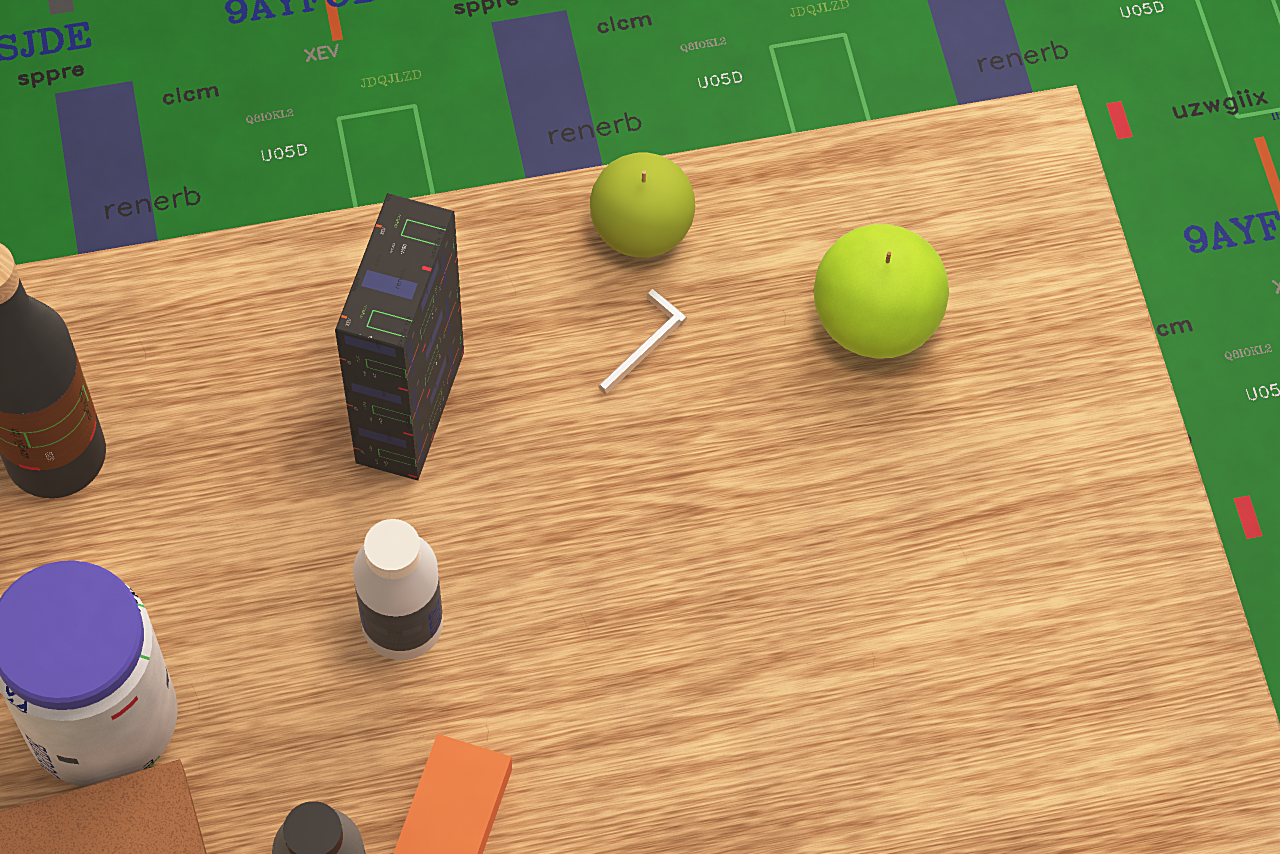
<question>The bottle at (398, 591) is how far from the box at (401, 336), in metres? Tell me briefly.</question>
<answer>approx 0.14 meters</answer>
<question>Compute the norm of the vector from the hex key at (648, 343) to the jar at (84, 673). [metres] Tell me briefly.</question>
<answer>approx 0.42 meters</answer>
<question>Let me check the distance from the point at (623, 386) to the point at (11, 411). [metres] Tell me briefly.</question>
<answer>Approximately 0.37 meters.</answer>
<question>How much distance lies between the point at (1120, 210) and the point at (679, 193), point to point, in metres? Tell me briefly.</question>
<answer>approx 0.89 meters</answer>
<question>How far away from the viewer does the jar at (84, 673) sit, in metres? Tell me briefly.</question>
<answer>The jar at (84, 673) sits about 1.51 meters away.</answer>
<question>Give me the range from the camera to the bottle at (398, 591). [metres] Tell me briefly.</question>
<answer>Approximately 1.58 meters.</answer>
<question>What's the z-distance of the box at (401, 336) from the camera, in metres? Tell me briefly.</question>
<answer>Its depth is about 1.56 meters.</answer>
